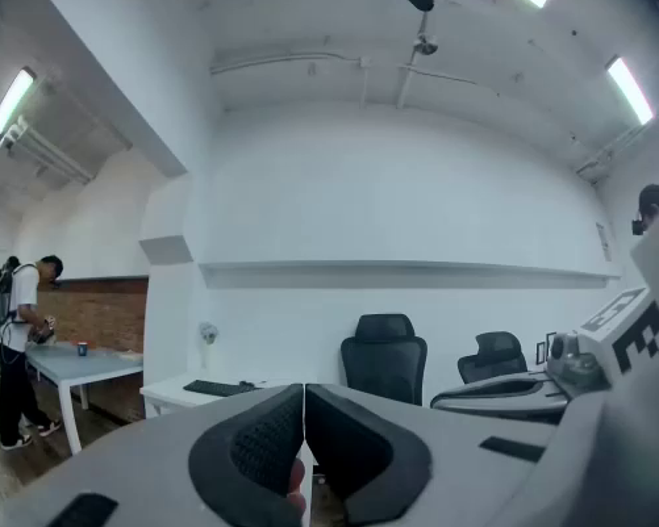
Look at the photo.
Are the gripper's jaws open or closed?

Closed, or nearly so

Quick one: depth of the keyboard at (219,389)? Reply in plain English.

The keyboard at (219,389) appears at a camera distance of 2.3 feet.

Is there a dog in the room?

No

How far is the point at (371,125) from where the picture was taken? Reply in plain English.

Measured from the camera, the point at (371,125) is 5.3 feet away.

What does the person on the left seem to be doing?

They are standing at a table and seem to be handling something over it.

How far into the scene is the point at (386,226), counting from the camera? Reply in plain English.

The point at (386,226) has a depth from the camera of 4.3 feet.

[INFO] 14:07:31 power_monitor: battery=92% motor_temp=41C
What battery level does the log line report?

92%

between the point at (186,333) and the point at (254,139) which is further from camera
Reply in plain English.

Ranking the point at (186,333) and the point at (254,139) by depth, the farther comes out as the point at (254,139).

